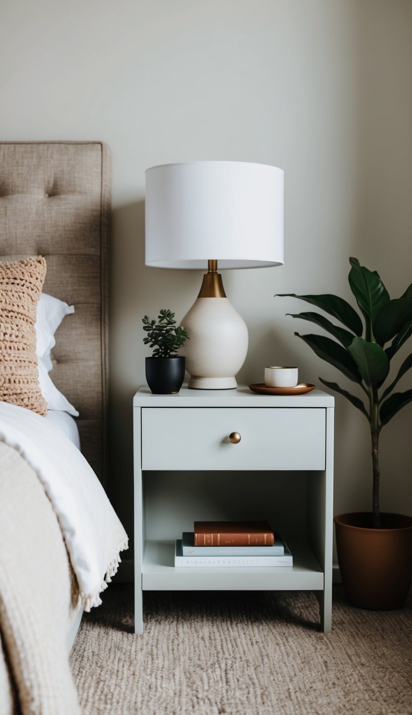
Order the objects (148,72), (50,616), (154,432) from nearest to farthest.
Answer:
(50,616), (154,432), (148,72)

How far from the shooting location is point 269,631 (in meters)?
1.65

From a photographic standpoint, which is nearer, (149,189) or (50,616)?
(50,616)

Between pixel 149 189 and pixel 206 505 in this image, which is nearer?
pixel 149 189

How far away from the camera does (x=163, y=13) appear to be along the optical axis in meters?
1.96

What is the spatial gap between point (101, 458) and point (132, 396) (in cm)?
24

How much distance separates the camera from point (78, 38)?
1965mm

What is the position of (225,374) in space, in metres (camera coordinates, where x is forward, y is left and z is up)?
(1.76, -0.05, -0.05)

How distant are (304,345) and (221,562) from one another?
0.75m

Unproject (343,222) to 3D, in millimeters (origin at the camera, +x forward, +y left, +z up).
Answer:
(1995, -445, 439)

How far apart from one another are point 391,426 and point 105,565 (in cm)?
111

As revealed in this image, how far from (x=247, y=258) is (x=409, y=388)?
0.79 meters

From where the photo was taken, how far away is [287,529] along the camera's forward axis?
2.01m

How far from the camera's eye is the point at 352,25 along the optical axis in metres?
1.96

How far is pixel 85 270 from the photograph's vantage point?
1.89m

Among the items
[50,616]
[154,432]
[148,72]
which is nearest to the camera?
[50,616]

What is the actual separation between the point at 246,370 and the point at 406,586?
2.63 ft

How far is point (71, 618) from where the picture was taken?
3.84ft

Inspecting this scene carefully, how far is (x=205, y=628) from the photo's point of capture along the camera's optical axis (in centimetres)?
166

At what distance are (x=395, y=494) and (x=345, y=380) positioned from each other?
42cm

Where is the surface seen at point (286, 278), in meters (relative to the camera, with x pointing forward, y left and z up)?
(2.00, -0.26, 0.26)

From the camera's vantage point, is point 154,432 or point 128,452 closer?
point 154,432

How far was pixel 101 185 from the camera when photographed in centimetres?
190
